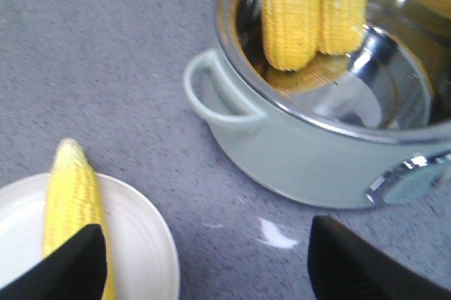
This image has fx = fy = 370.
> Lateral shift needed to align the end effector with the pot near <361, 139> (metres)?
My estimate is 0.099 m right.
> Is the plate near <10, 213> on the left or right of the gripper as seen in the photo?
Pretty sure it's left.
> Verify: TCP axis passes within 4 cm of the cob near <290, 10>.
no
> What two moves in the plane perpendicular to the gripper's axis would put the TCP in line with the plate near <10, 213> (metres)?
Shift 0.167 m left and 0.095 m down.
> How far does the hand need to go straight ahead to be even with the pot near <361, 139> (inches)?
About 4.6 in, forward only.
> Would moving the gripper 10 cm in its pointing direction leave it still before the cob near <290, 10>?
yes
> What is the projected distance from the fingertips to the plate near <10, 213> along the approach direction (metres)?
The plate near <10, 213>: 0.180 m.
